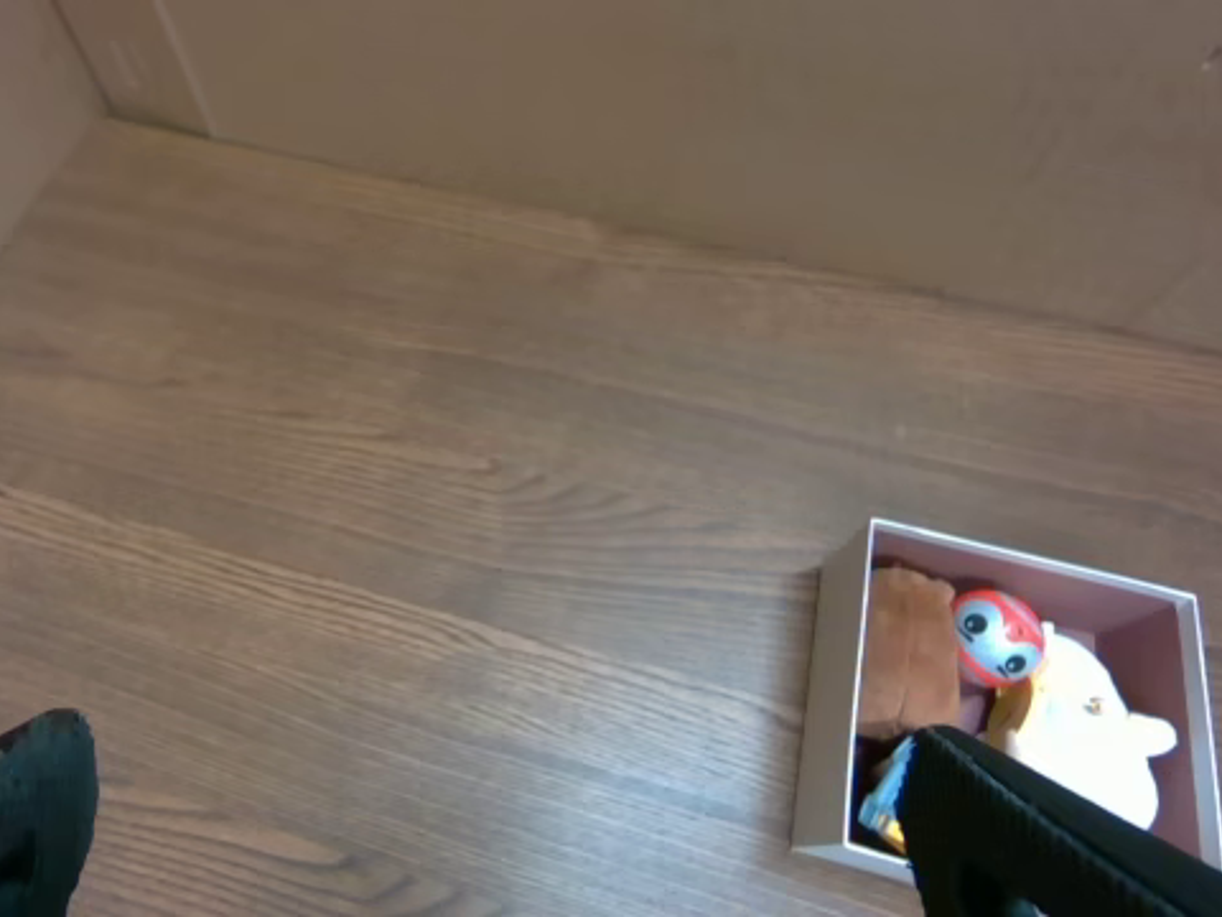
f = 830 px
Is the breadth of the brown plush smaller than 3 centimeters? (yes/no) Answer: No.
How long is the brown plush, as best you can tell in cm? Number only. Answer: 9.2
